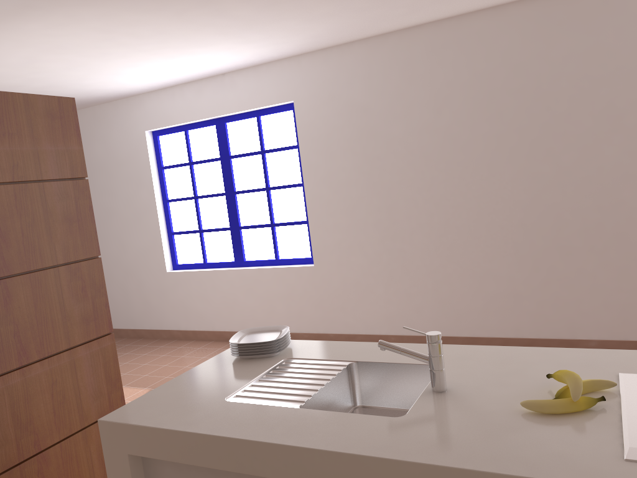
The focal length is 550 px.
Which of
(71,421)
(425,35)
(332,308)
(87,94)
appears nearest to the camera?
(71,421)

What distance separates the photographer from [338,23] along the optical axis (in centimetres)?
382

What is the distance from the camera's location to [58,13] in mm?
2950

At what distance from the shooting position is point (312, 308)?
492 centimetres

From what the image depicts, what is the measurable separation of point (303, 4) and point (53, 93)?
2.79 m

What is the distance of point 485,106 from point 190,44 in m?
2.15

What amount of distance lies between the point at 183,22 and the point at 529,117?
2.40 meters

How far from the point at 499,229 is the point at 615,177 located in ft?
2.71

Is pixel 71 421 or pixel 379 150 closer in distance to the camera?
pixel 71 421

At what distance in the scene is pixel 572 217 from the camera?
12.6 feet

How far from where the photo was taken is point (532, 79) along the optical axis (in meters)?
3.83

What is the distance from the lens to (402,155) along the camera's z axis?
14.2ft

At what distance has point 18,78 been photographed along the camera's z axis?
4236 mm

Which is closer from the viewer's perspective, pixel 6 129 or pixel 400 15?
pixel 6 129

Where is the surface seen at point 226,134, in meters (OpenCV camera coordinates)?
(-0.86, -0.98, 5.18)

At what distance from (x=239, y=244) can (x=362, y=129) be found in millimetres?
1681

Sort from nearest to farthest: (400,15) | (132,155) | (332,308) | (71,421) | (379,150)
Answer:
(71,421), (400,15), (379,150), (332,308), (132,155)

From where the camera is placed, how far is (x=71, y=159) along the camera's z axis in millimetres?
2696

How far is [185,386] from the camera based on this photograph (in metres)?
1.91

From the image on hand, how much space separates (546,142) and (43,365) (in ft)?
11.1

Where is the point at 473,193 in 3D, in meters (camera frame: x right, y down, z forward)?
(1.16, -0.34, 4.13)

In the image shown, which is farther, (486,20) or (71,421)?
(486,20)

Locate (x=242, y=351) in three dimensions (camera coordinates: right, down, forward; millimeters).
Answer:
(-295, 437, 2135)
